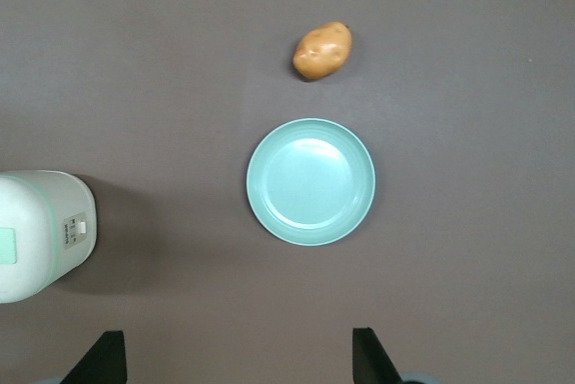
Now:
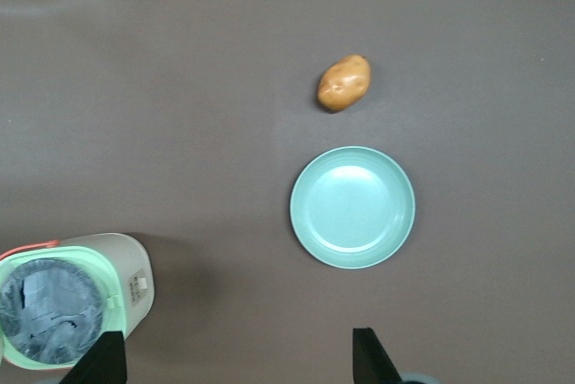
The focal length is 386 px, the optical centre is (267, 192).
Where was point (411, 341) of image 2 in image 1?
[350, 325]
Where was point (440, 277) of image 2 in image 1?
[389, 266]
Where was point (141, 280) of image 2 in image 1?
[79, 224]
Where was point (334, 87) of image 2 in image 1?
[310, 53]
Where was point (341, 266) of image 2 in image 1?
[291, 241]
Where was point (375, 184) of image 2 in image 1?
[339, 162]
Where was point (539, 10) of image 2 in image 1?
[536, 7]
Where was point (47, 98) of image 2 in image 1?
[6, 17]
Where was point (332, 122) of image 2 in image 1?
[305, 91]
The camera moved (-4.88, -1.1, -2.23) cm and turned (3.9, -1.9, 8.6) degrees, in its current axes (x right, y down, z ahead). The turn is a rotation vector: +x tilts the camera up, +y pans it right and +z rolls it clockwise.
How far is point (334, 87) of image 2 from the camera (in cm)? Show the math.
Same point in image 1: (310, 53)
Lens distortion: small
Without the rotation = (310, 53) rotated by (-3.9, 1.9, -8.6) degrees = (303, 76)
Disparity in x = 303 - 334 = -31 px
Pixels from centre = 303 - 267 = 36 px
Depth = (focal length × move right - pixels from centre × move ahead) / disparity = (386 × (-4.88) - 36 × (-2.23)) / (-31) = (-1883.68 - (-80.28)) / (-31) = -1803.4 / (-31) = 58.2 cm
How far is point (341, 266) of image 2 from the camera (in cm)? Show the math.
Same point in image 1: (291, 241)
Lens distortion: small
Without the rotation = (291, 241) rotated by (-3.9, 1.9, -8.6) degrees = (313, 263)
Disparity in x = 313 - 341 = -28 px
Pixels from centre = 313 - 267 = 46 px
Depth = (focal length × move right - pixels from centre × move ahead) / disparity = (386 × (-4.88) - 46 × (-2.23)) / (-28) = (-1883.68 - (-102.58)) / (-28) = -1781.1 / (-28) = 63.6 cm
